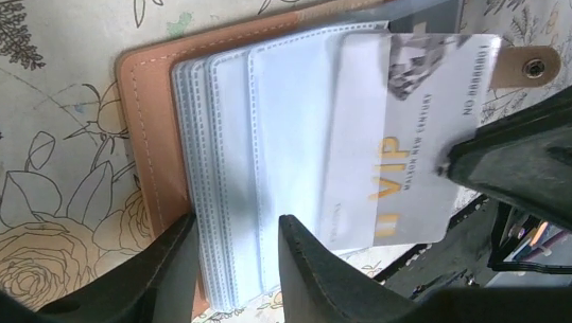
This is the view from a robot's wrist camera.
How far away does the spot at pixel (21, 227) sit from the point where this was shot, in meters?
0.113 m
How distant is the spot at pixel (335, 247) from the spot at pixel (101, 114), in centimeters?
11.0 cm
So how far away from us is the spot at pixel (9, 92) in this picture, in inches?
3.9 in
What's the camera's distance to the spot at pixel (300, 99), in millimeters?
146 mm
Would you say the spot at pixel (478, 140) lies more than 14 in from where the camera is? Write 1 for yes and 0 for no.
0
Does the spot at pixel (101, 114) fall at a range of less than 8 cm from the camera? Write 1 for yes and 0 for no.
0
